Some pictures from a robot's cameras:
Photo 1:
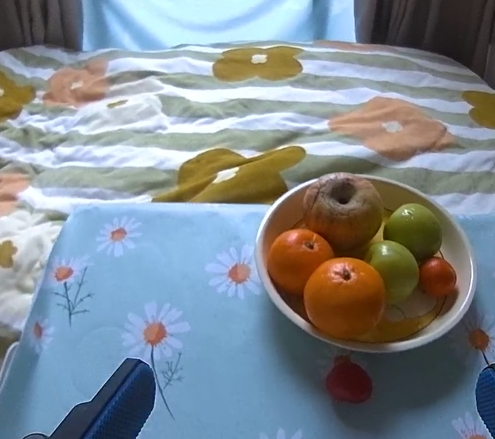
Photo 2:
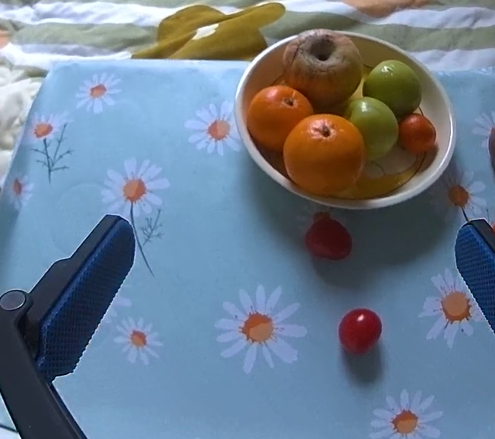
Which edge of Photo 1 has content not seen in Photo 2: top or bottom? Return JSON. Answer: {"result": "top"}
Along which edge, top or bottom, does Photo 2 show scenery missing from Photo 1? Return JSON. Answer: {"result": "bottom"}
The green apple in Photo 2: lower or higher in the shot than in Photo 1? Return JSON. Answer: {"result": "higher"}
